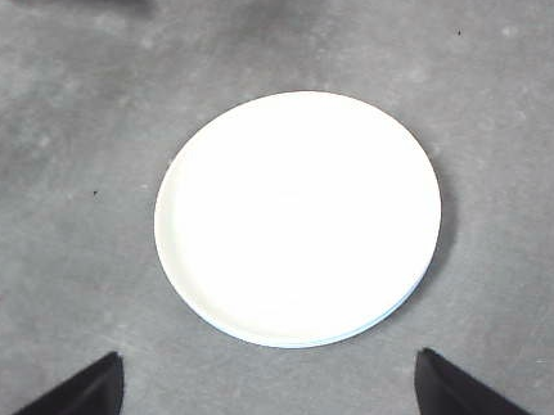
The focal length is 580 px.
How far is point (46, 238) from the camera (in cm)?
46.5
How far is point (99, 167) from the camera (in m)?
0.490
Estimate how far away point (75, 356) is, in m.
0.416
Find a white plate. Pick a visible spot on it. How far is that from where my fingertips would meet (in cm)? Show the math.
Where the fingertips would meet: pixel (273, 370), depth ≈ 12.3 cm
White plate: pixel (300, 203), depth ≈ 44.2 cm
Ahead = object depth − fingertip depth = 44.2 − 12.3 = 31.9 cm
Right of the fingertips ≈ 2.3 cm
Down from the fingertips ≈ -5.1 cm
Distance = √(ahead² + right² + down²) = √(31.9² + 2.3² + (-5.1)²) = 32.4 cm
